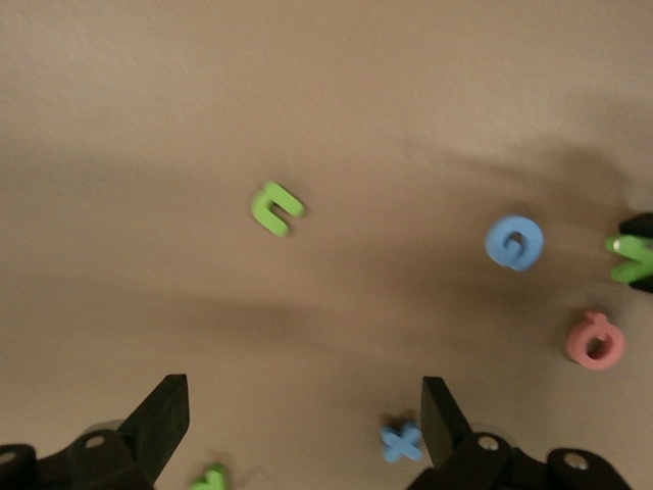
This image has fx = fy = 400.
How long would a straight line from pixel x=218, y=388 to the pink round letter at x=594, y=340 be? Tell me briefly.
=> Approximately 24.4 centimetres.
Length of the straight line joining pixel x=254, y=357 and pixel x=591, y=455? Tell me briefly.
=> The distance is about 18.6 centimetres.
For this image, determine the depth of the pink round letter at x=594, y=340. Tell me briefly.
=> Approximately 25.5 centimetres.
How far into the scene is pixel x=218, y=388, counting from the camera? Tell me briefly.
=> Roughly 24.8 centimetres.
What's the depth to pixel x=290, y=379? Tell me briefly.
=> The depth is 24.9 centimetres.
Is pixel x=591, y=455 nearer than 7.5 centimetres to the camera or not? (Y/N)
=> N
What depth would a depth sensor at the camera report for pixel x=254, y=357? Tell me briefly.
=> Approximately 24.5 centimetres.
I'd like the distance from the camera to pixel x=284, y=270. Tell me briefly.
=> Approximately 23.5 centimetres.
